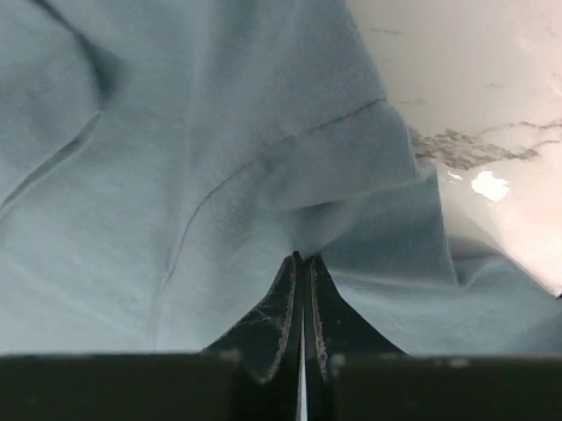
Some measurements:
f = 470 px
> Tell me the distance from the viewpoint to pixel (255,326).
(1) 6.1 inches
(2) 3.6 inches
(2) 3.6 inches
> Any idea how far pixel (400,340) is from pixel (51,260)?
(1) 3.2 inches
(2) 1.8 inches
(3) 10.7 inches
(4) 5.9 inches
(4) 5.9 inches
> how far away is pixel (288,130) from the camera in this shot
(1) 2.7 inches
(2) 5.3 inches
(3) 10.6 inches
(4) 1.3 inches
(2) 5.3 inches
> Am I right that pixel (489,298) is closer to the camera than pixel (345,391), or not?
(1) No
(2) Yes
(1) No
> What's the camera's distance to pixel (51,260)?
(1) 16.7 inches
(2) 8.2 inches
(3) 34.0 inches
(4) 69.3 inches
(2) 8.2 inches
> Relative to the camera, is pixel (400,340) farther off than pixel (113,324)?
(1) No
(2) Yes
(1) No
